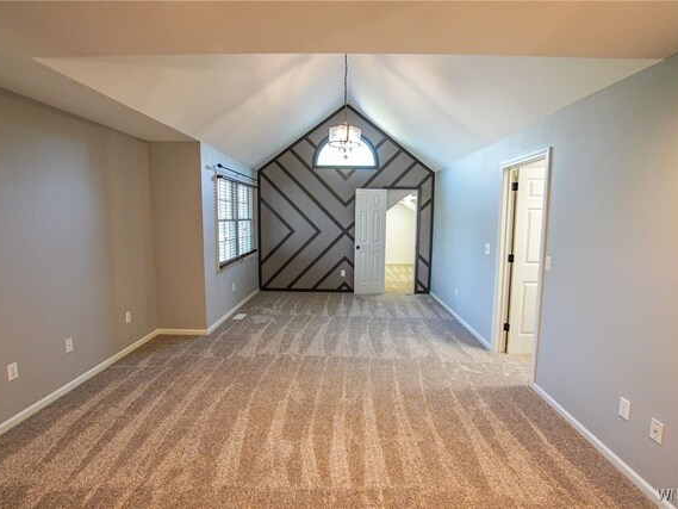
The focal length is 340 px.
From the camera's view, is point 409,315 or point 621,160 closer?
point 621,160

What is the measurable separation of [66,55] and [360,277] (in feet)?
16.9

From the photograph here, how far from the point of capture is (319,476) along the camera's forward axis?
189 cm

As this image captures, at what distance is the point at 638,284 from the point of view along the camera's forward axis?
6.02 feet

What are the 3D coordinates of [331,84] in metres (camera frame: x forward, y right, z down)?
(4.65, -0.09, -2.31)

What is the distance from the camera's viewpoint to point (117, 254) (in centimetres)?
346

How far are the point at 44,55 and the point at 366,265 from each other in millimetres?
5173

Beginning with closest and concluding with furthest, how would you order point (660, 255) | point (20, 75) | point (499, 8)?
point (499, 8), point (660, 255), point (20, 75)

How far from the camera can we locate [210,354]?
3557 millimetres

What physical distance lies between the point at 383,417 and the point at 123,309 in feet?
9.25

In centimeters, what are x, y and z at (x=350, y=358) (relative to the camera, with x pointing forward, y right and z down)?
(348, 12, 105)

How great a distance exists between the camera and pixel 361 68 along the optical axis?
402 centimetres

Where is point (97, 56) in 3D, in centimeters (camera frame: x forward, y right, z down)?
(195, -135, -111)

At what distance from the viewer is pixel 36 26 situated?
158 cm

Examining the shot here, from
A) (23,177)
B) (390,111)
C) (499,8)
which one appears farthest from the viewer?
(390,111)

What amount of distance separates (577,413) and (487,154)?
273cm

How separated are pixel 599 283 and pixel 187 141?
4.04 m

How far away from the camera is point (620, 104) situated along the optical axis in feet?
6.50

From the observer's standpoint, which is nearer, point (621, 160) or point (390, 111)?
point (621, 160)

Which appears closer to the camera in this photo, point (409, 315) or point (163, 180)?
point (163, 180)

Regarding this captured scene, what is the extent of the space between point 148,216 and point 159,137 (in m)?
0.88

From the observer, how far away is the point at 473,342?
3.92 metres

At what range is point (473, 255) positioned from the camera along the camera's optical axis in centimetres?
431
